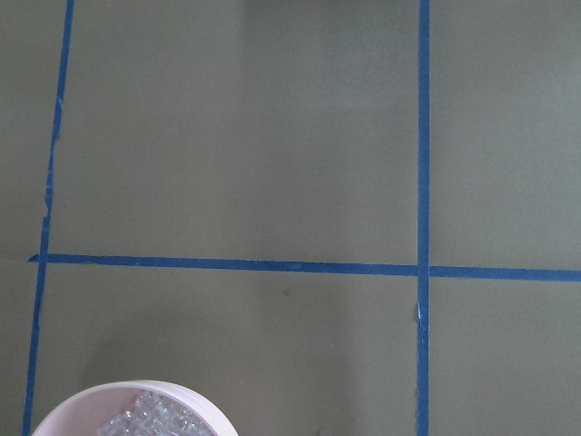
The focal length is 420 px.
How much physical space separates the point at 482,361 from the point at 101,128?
0.46m

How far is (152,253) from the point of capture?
443 millimetres

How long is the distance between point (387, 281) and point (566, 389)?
0.18 m

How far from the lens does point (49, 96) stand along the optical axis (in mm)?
486

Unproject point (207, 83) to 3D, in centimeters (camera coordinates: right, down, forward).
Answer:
(-9.1, -14.5, 45.5)

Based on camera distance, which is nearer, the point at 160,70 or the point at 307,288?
the point at 307,288

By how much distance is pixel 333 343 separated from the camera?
0.40 m

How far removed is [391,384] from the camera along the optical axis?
390mm

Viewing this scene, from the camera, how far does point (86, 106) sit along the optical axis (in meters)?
0.48

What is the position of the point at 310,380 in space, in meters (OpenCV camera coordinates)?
(0.018, 0.157, 0.402)

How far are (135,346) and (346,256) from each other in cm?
23.6

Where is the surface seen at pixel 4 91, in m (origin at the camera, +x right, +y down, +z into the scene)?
(-0.341, -0.149, 0.497)

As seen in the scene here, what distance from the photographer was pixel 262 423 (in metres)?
0.41

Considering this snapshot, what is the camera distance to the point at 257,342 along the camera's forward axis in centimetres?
41.5

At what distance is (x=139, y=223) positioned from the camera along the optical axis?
1.476 ft

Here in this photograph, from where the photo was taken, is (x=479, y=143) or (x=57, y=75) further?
(x=57, y=75)

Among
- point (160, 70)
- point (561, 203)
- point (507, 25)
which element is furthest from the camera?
point (160, 70)

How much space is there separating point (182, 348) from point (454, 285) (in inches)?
10.79

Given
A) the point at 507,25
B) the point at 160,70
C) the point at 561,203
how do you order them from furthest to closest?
1. the point at 160,70
2. the point at 507,25
3. the point at 561,203

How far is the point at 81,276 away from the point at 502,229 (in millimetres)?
432

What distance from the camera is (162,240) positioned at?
44.3 centimetres

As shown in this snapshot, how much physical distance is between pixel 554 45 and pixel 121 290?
0.50 m

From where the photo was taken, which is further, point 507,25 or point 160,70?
point 160,70
